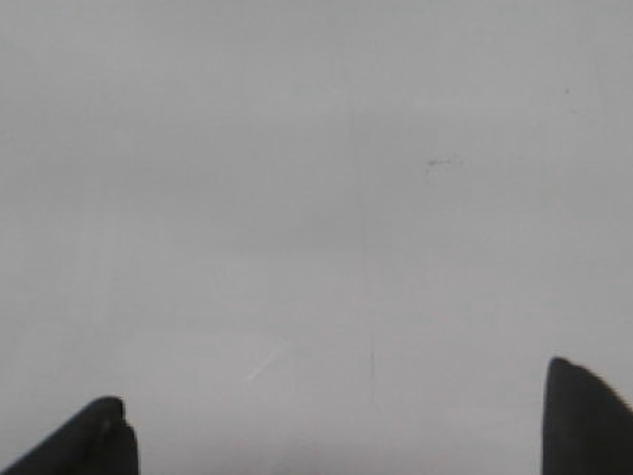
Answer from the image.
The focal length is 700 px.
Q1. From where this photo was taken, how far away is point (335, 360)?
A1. About 31.9 cm from the camera.

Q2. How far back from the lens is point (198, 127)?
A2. Point (198, 127) sits about 28.2 cm away.

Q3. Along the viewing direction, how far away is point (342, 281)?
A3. It's about 30.4 cm away.

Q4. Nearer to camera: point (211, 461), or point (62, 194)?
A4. Should be point (62, 194).

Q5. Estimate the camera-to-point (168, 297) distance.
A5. The camera is 31.3 cm from point (168, 297).

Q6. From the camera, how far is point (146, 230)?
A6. The camera is 30.2 cm from point (146, 230).

